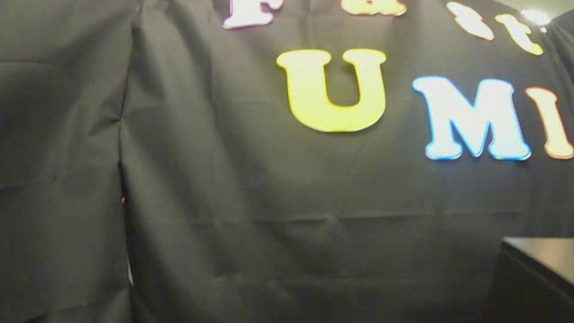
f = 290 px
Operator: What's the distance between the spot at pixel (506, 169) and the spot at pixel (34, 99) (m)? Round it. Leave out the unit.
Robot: 1.33
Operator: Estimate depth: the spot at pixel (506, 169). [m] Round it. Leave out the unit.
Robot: 0.72
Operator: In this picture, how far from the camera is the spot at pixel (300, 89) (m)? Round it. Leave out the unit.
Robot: 0.87
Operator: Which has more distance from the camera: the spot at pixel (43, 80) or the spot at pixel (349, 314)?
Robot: spot at pixel (349, 314)
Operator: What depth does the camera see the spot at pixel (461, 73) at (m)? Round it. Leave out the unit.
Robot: 0.80
